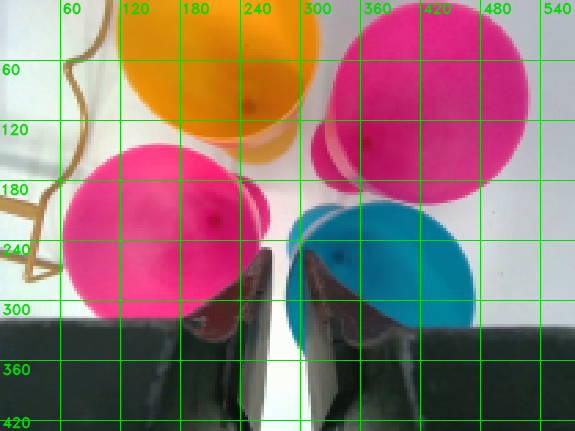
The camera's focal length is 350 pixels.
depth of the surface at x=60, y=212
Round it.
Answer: Approximately 31 cm.
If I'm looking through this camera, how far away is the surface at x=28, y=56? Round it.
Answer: Somewhere near 30 cm.
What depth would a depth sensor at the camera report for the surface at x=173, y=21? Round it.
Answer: I'd estimate 17 cm.
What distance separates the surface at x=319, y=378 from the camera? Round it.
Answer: Estimated at 8 cm.
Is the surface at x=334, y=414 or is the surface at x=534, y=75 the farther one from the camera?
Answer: I think the surface at x=534, y=75.
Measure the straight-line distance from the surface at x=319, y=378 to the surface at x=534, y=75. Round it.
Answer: I'd say 35 cm.
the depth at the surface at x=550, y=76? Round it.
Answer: Looks like 31 cm.
